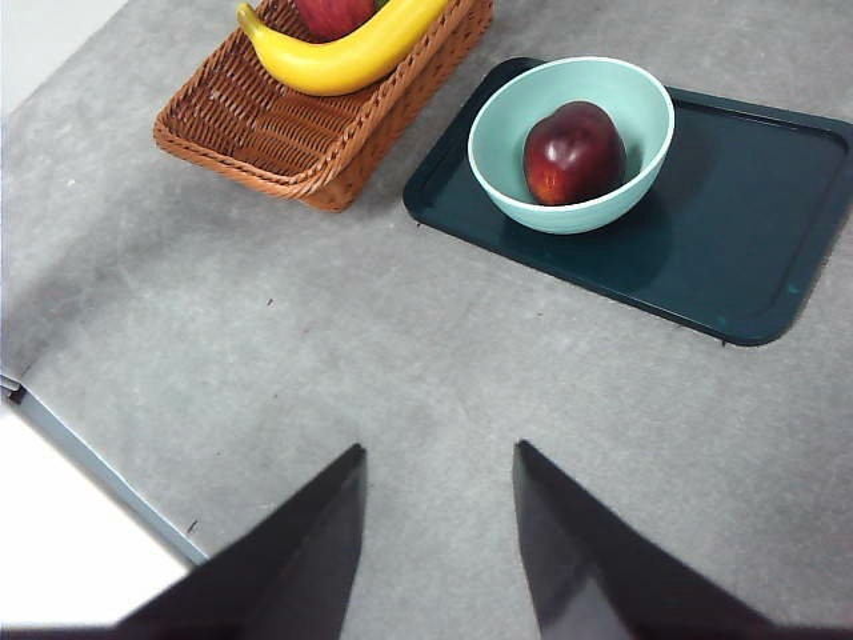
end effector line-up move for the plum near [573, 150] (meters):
right: 0.079 and up: 0.037
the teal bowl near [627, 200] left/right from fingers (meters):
right: 0.106
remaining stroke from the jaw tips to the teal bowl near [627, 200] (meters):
0.235
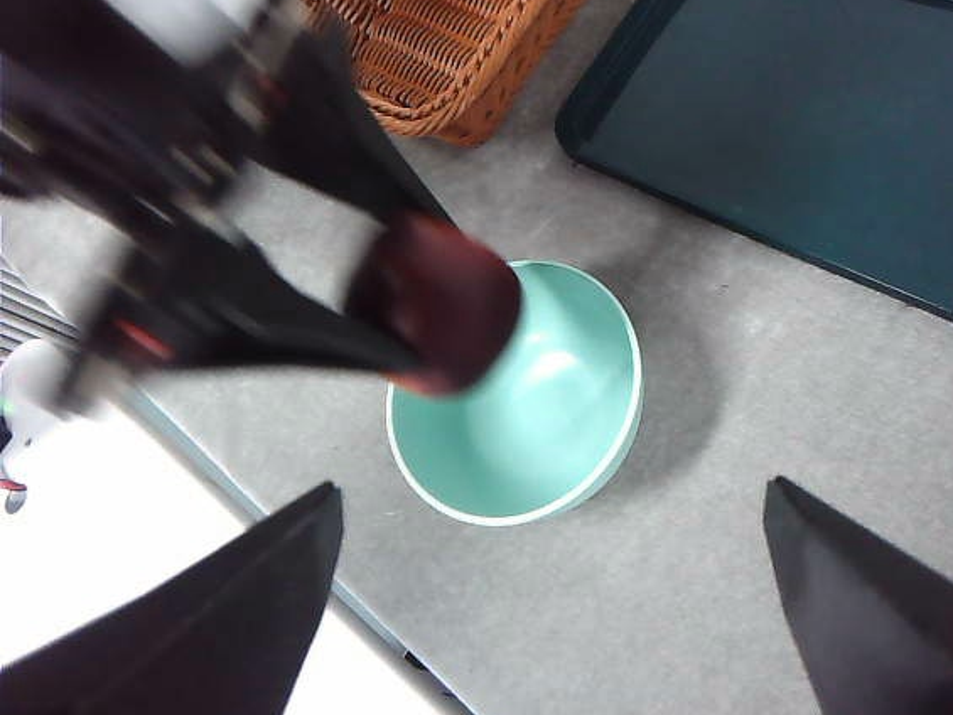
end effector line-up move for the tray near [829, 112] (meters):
right: 0.139 and up: 0.031
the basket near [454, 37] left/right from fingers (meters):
left: 0.065
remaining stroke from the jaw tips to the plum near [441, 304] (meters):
0.121
